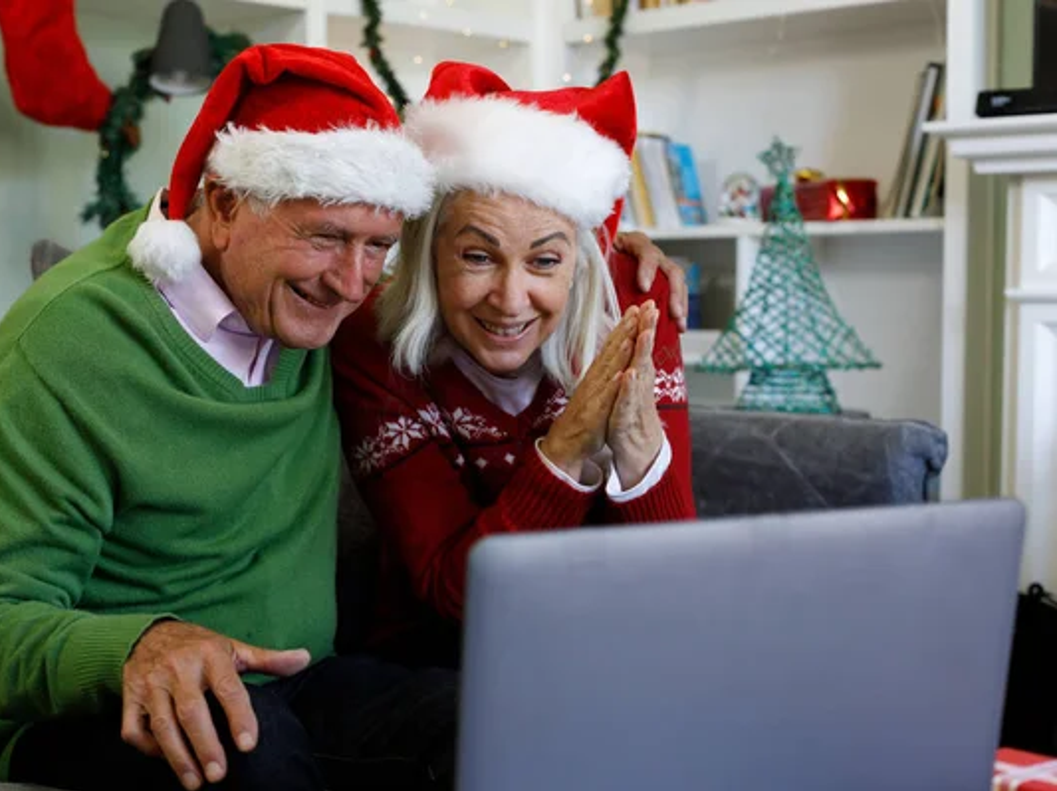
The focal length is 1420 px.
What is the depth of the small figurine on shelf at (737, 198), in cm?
354.9
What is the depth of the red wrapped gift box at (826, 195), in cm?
334.8
